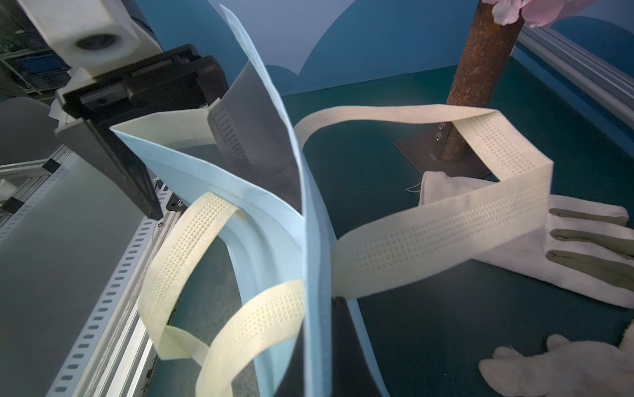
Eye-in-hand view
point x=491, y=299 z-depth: 277 mm
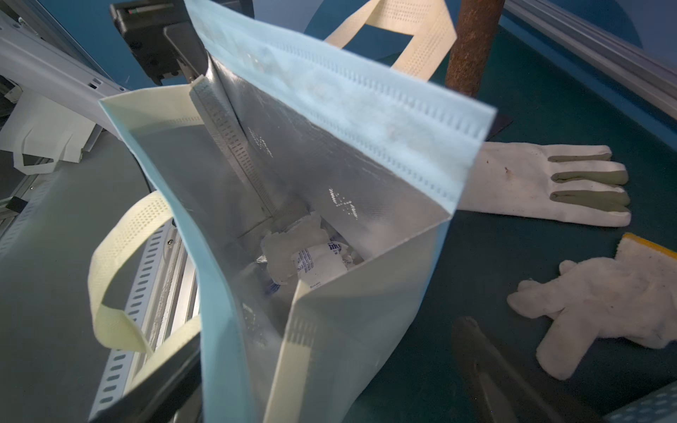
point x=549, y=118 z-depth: 431 mm
